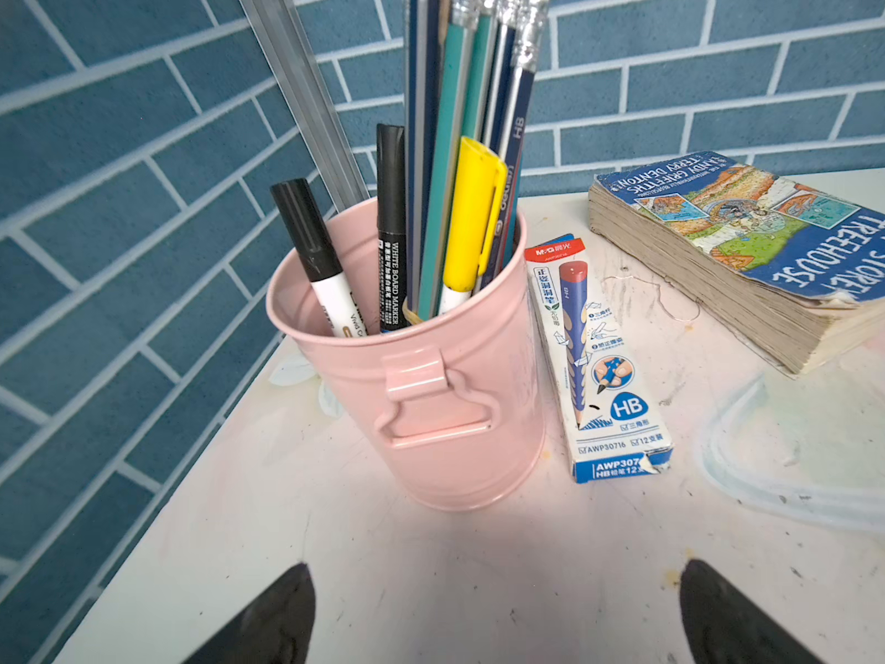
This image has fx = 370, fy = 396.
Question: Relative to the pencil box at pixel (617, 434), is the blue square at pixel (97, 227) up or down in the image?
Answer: up

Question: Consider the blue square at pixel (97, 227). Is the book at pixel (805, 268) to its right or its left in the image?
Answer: right

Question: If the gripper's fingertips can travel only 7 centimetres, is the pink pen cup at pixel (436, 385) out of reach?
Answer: no

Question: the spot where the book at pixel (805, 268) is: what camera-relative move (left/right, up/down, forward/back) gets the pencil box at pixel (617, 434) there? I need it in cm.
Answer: right by 11.5, then up by 8.3, then forward by 2.5

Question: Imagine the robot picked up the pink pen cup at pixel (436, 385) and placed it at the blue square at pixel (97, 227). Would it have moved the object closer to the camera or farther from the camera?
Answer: farther

